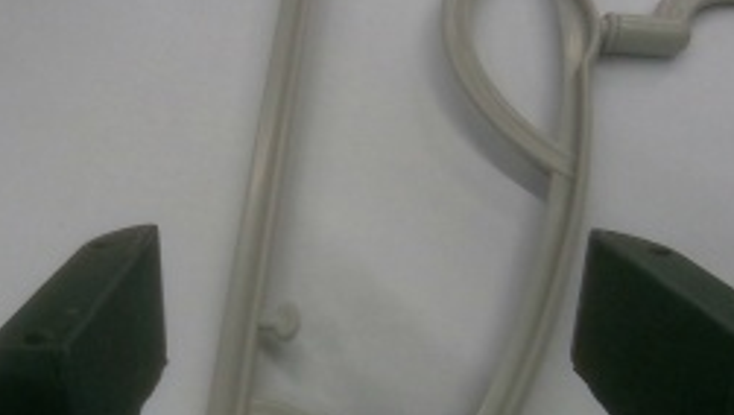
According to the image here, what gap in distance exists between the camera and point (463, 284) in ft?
0.589

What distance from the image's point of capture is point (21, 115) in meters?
0.213

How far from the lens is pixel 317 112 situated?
0.212 metres

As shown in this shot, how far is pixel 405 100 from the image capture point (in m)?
0.214

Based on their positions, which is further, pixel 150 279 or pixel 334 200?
pixel 334 200

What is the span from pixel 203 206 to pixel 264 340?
0.160 feet

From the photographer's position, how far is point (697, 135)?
8.08 inches

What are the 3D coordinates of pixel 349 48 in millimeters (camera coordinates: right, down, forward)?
(-7, -56, 227)

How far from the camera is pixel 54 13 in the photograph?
0.239 meters

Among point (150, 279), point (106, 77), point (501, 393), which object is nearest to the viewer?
point (150, 279)

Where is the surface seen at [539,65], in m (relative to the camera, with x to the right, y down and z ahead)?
(0.057, -0.047, 0.220)

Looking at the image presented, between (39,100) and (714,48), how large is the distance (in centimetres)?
23.2

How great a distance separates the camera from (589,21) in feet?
0.722

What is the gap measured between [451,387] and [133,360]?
3.98 inches

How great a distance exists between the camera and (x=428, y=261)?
183 millimetres

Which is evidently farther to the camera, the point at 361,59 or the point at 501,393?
the point at 361,59

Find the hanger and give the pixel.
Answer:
(557, 235)

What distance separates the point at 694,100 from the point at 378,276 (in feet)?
0.387
